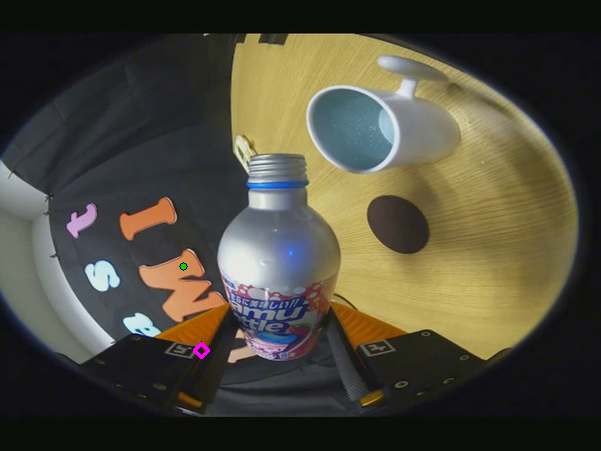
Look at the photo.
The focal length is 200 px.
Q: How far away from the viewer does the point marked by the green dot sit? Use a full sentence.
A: By my estimate, the point marked by the green dot is 572 millimeters from the camera.
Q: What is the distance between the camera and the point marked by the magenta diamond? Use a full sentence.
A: Looking through the camera, the point marked by the magenta diamond is about 66 millimeters away.
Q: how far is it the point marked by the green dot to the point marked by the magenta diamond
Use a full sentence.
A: distance from the point marked by the green dot to the point marked by the magenta diamond is roughly 612 millimeters
